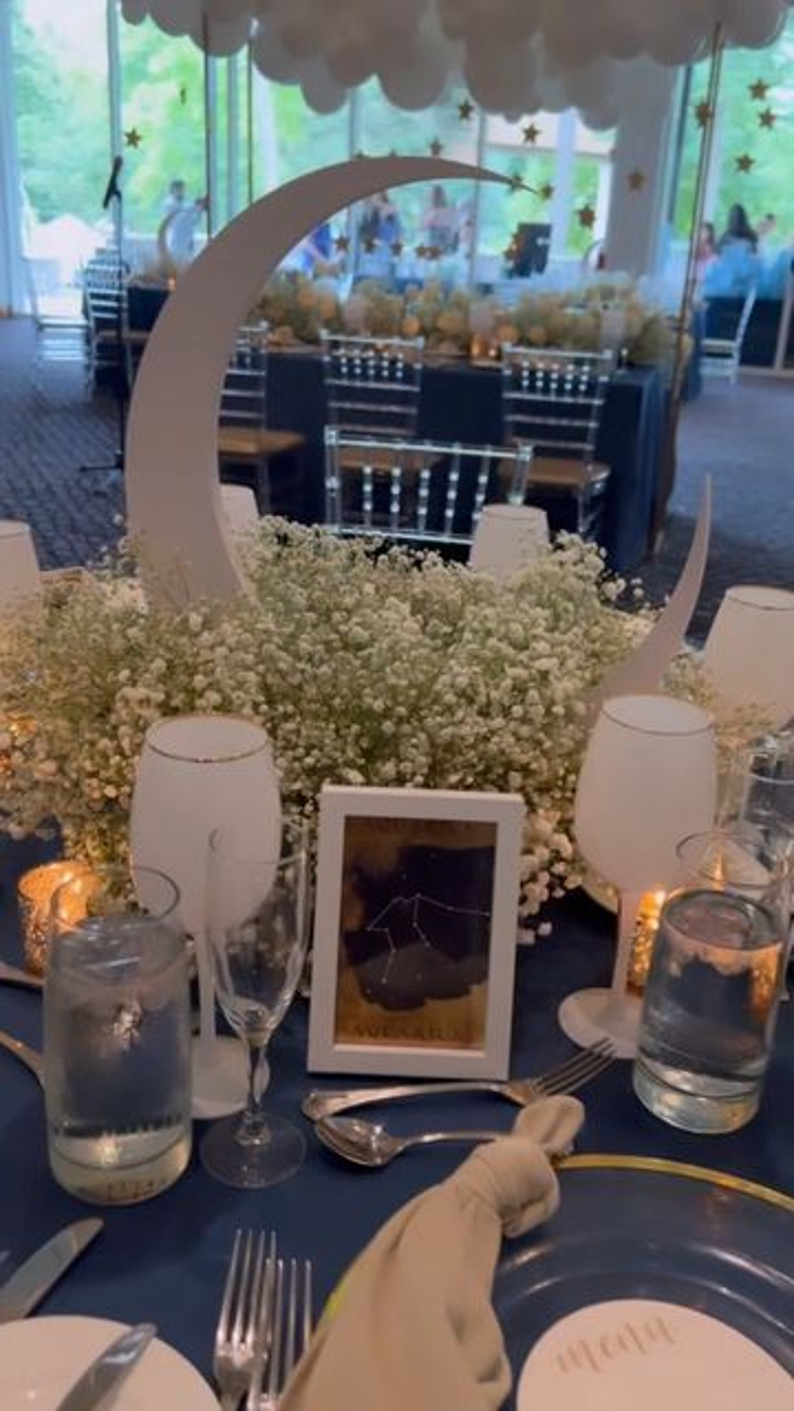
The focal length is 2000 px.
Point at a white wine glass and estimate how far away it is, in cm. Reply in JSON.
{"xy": [179, 838], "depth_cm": 105.8}
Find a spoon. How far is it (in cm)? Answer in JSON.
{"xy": [382, 1140], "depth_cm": 103.4}
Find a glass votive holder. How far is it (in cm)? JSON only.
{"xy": [40, 907], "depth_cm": 117.0}
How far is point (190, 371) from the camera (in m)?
1.35
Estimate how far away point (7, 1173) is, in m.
1.01
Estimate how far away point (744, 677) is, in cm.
139.7
